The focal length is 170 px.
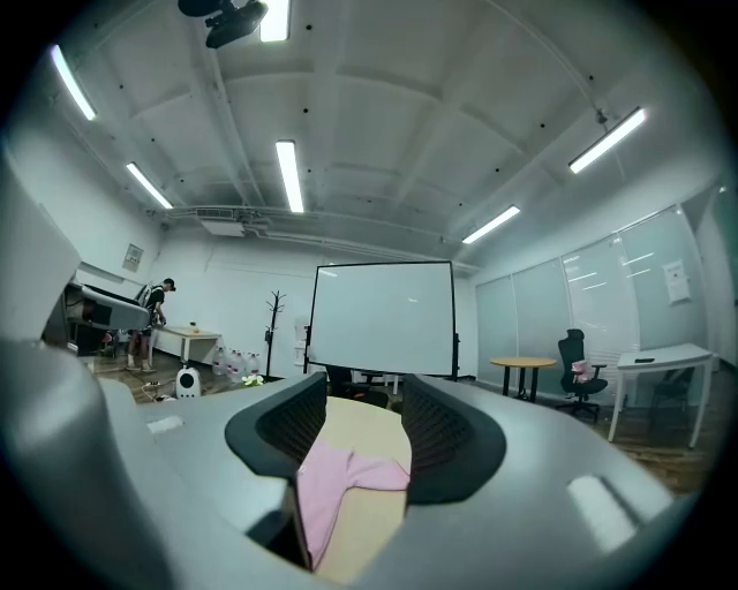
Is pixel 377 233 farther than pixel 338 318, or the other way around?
pixel 377 233

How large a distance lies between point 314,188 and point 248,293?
95.70 inches

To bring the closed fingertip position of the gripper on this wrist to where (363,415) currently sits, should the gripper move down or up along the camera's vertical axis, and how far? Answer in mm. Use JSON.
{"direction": "down", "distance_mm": 527}

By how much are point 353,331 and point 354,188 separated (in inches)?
110.33

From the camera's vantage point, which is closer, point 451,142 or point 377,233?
point 451,142

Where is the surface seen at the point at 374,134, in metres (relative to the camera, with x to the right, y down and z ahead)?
(0.123, -2.197, 1.975)

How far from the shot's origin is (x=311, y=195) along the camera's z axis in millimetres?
3163

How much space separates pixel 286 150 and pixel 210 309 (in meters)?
3.31

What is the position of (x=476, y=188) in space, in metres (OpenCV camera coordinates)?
(2.103, -1.920, 2.696)

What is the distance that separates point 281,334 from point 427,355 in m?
2.74

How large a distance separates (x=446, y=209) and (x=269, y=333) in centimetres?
438.0

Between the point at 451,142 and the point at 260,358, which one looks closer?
the point at 451,142

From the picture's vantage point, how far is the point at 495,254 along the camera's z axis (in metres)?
3.50

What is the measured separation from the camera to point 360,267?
1499 mm

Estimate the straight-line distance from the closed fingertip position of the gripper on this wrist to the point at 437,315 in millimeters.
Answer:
1285

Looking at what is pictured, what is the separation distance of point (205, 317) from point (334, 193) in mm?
3630

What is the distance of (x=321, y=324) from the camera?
147.1cm

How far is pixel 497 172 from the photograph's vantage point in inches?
87.68

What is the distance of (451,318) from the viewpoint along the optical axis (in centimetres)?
122.6

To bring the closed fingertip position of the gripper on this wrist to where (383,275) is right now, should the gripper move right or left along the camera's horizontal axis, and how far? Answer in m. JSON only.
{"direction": "right", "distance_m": 0.154}

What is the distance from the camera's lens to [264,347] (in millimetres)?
2895

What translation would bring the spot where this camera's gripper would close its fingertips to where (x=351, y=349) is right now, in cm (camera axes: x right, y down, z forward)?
(-10.9, 43.1, 125.3)

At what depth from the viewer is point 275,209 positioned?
2.54m

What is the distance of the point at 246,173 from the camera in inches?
91.55

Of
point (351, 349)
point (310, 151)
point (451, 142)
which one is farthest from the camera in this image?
point (310, 151)

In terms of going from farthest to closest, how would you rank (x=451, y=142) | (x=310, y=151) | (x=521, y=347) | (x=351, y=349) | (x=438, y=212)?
(x=438, y=212) → (x=521, y=347) → (x=310, y=151) → (x=451, y=142) → (x=351, y=349)

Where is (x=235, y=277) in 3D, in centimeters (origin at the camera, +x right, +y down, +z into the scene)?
(-270.1, -26.4, 314.6)
